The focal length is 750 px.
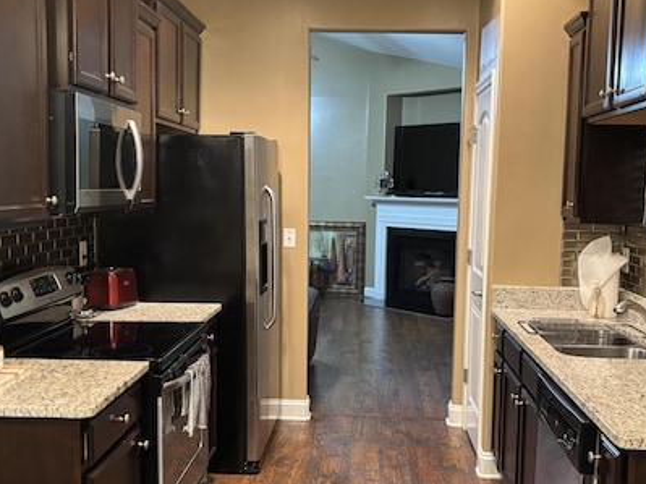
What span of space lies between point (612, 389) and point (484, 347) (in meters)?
1.62

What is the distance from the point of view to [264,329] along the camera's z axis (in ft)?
12.9

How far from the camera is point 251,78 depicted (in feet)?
14.8

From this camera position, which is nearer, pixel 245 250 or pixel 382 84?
pixel 245 250

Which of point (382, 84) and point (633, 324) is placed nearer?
point (633, 324)

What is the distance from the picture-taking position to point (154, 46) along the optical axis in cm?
357

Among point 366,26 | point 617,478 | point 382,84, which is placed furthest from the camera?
point 382,84

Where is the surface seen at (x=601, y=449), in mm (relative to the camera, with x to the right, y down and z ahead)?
(743, 553, 1977)

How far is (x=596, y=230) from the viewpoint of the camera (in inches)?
144

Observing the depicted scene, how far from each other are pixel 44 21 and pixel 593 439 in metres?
2.08

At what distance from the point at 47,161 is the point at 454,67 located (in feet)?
24.4

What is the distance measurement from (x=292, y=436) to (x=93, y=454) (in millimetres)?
2427

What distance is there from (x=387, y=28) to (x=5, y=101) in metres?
2.79

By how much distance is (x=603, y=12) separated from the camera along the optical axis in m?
3.03

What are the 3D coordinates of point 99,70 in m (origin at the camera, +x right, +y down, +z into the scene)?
(-0.80, -0.61, 2.71)

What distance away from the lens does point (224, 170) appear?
3.68 meters

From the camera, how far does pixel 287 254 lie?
4.59 meters

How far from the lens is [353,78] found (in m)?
9.79

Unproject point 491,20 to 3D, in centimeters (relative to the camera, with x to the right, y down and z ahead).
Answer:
(89, -117, 400)

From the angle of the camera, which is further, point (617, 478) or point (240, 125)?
point (240, 125)

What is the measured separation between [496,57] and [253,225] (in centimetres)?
147

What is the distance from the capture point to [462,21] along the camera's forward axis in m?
4.43

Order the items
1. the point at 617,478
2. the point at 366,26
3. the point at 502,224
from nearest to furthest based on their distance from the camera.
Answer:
the point at 617,478 < the point at 502,224 < the point at 366,26
